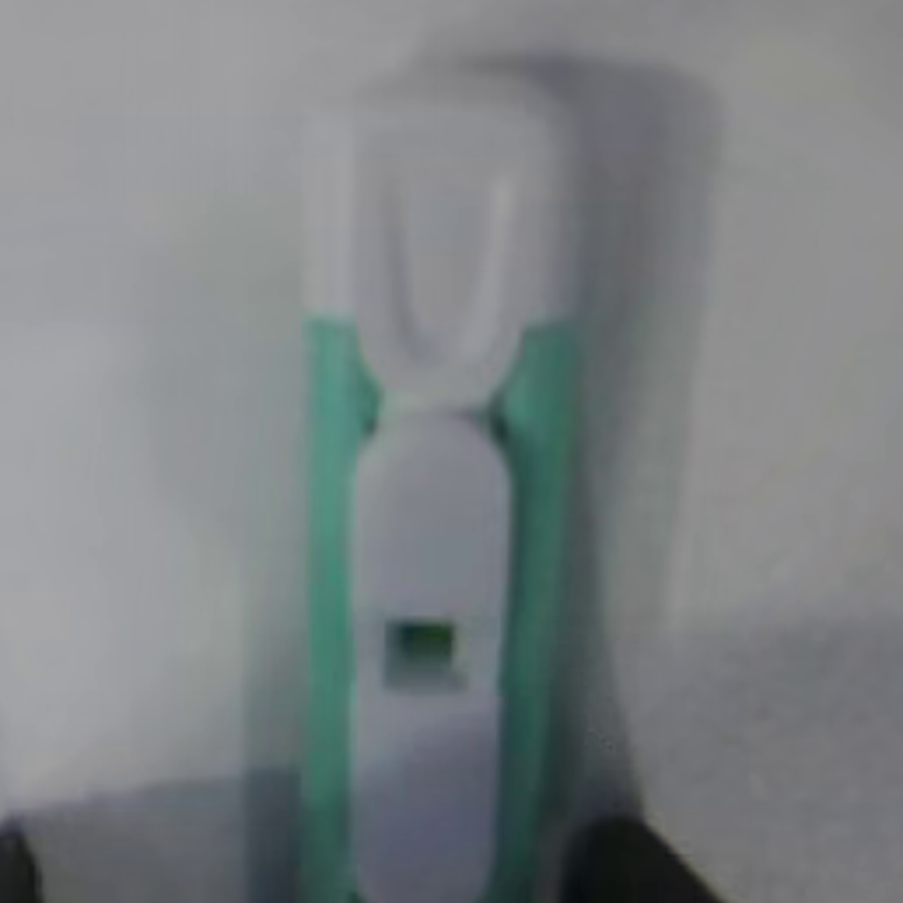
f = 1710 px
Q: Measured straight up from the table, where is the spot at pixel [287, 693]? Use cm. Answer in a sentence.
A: Measured up from the table, the spot at pixel [287, 693] is at 0.0cm.
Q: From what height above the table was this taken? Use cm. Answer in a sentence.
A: The camera is 10.3cm above the table.
